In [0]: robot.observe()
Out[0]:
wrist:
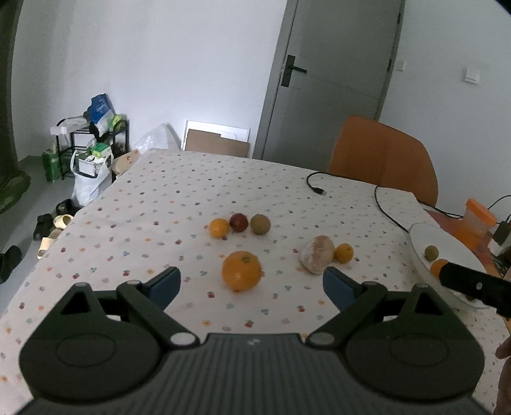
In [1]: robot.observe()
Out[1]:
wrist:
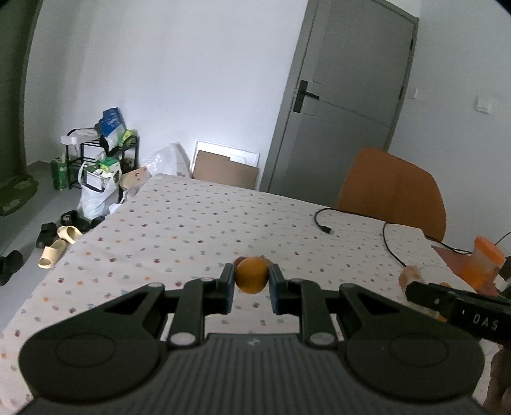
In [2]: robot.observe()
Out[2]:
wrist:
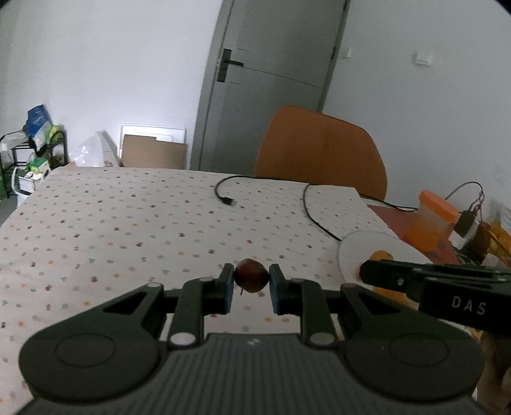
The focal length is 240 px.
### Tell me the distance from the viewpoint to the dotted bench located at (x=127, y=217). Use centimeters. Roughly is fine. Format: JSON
{"result_cm": 31}

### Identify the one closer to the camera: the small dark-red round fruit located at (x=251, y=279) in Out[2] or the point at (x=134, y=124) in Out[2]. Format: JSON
{"result": "small dark-red round fruit located at (x=251, y=279) in Out[2]"}

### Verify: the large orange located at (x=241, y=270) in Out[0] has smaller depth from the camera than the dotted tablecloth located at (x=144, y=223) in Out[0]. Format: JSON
{"result": true}

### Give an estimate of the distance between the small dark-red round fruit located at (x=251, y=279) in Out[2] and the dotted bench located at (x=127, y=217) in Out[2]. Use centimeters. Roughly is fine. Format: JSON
{"result_cm": 24}

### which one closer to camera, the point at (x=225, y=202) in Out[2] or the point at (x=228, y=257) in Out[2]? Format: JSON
{"result": "point at (x=228, y=257) in Out[2]"}

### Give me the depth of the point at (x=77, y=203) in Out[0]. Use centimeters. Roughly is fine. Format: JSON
{"result_cm": 138}

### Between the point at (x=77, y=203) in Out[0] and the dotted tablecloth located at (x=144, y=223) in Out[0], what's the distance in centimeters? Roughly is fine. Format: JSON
{"result_cm": 158}

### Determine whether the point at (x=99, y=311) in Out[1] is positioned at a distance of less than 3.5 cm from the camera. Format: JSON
{"result": false}

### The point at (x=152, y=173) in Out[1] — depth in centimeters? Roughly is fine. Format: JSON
{"result_cm": 153}

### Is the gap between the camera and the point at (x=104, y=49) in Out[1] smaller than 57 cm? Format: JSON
{"result": false}

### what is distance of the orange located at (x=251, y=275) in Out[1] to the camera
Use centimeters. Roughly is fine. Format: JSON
{"result_cm": 14}

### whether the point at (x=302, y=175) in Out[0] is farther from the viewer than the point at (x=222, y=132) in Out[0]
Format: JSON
{"result": false}

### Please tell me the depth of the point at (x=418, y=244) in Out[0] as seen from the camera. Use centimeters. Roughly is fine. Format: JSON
{"result_cm": 33}

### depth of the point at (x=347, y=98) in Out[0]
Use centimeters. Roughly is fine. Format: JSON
{"result_cm": 154}

